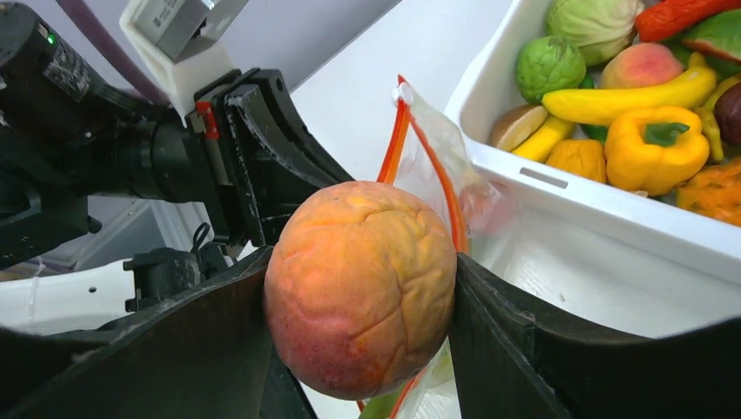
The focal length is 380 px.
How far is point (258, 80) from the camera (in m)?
0.215
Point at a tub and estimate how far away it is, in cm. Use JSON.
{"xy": [593, 209], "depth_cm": 28.8}
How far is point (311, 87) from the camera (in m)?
0.641
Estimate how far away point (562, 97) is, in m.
0.392
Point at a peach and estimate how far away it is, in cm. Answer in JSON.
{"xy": [363, 285], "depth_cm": 9.4}
